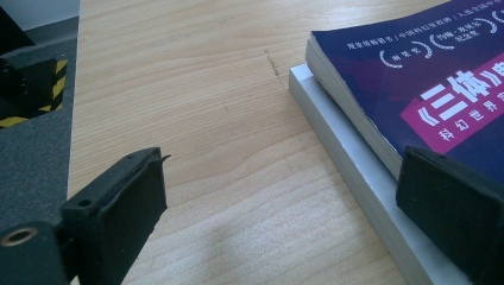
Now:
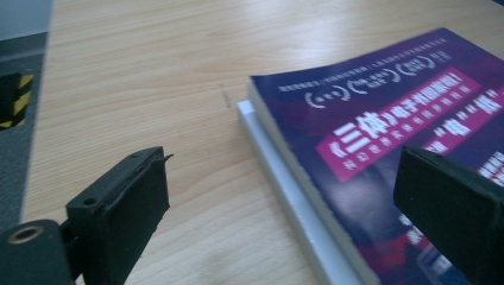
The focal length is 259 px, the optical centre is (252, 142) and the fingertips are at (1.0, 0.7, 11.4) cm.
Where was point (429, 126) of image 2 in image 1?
out of view
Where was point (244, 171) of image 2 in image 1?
[301, 146]
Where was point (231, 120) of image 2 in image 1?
[280, 89]
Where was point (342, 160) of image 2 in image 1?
[435, 129]
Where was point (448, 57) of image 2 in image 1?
out of view
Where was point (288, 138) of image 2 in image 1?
[364, 103]
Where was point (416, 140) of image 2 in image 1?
out of view
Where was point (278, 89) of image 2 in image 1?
[345, 47]
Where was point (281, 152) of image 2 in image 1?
[352, 121]
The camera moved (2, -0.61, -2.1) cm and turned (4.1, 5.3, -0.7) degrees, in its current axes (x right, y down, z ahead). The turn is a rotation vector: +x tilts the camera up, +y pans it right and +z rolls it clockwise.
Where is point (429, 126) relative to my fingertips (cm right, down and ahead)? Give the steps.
Match in image 1: out of view, so can't triangulate
Depth ≈ 15.7 cm
Right of the camera ≈ 10.9 cm
Down from the camera ≈ -1.0 cm
Offset = (right, down, depth) − fingertips = (10.9, -1.0, 15.7) − (1.0, 0.7, 11.4) = (9.9, -1.7, 4.3) cm
Between the fingers? no
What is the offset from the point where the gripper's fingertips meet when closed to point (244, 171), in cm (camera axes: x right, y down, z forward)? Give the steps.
Match in image 1: (301, 146)
Lens distortion: small
With the camera's turn undone = (301, 146) rotated by (-4.1, -5.3, 0.7) degrees = (277, 165)
Disparity in x = 277 − 244 = 33 px
Pixels from centre = 277 − 252 = 25 px
Depth = (focal length × move right − pixels from centre × move ahead) ÷ disparity = (259 × 2 − 25 × (-2.1)) ÷ 33 = (518 − (-52.5)) ÷ 33 = 570.5 ÷ 33 = 17.3 cm
Right of the camera = (x − centre x) × depth ÷ focal length = (244 − 252) × 17.3 ÷ 259 = -0.5 cm
Down from the camera = (y − centre y) × depth ÷ focal length = (171 − 142) × 17.3 ÷ 259 = 1.9 cm
Offset = (right, down, depth) − fingertips = (-0.5, 1.9, 17.3) − (1.0, 0.7, 11.4) = (-1.5, 1.2, 5.9) cm
Between the fingers? no
